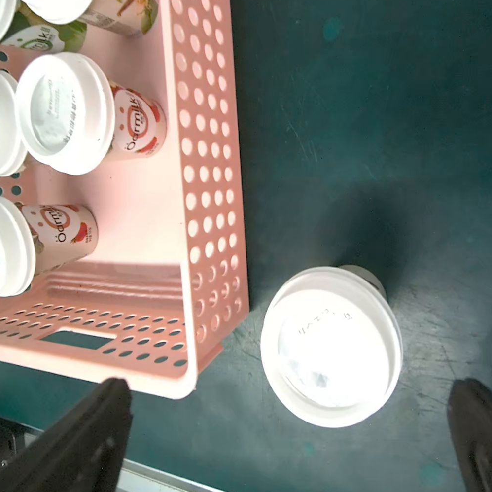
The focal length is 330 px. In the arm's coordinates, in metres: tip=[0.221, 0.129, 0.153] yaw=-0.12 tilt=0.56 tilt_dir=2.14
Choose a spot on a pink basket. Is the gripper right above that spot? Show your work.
Pink basket: pixel (156, 293)
Going straight down, the gripper lands at: (336, 319)
Offset right in the picture ≈ -0.177 m
Offset up in the picture ≈ -0.024 m, after correcting for the viewing angle (in raw pixels, the point is above the landing spot)
Picture right, in the arm's axes = (cos(yaw), sin(yaw)) = (cos(-0.12), sin(-0.12)) = (0.993, -0.120)
Picture up, in the arm's axes = (-sin(yaw), cos(yaw)) = (0.120, 0.993)
Move = offset right × picture right + offset up × picture up = -0.177 × (0.993, -0.120) + (-0.024) × (0.120, 0.993) = (-0.179, -0.003) m
Goal = tip + move = (0.221, 0.129) + (-0.179, -0.003) = (0.042, 0.126) m
Length of the move = √((-0.179)² + (-0.003)²) = 0.179 m
Lined up (within 0.02 m)? 0.179 ≥ 0.02, so no
